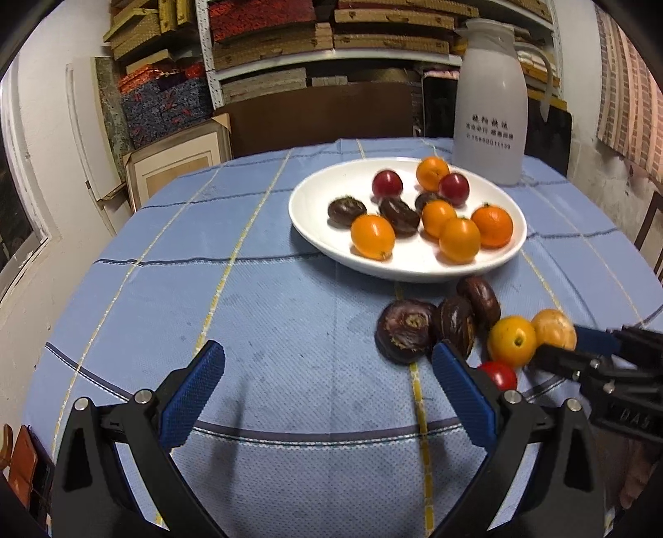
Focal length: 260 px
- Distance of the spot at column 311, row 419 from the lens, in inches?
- Roughly 5.2 in.
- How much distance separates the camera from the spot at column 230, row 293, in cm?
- Roughly 21.8 cm.
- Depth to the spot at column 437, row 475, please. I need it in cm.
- Roughly 9.5 cm.
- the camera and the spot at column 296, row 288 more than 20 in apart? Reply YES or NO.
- NO.
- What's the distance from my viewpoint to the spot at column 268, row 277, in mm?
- Roughly 228 mm.
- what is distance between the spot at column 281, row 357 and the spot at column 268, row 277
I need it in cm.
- Roughly 8.5 cm.
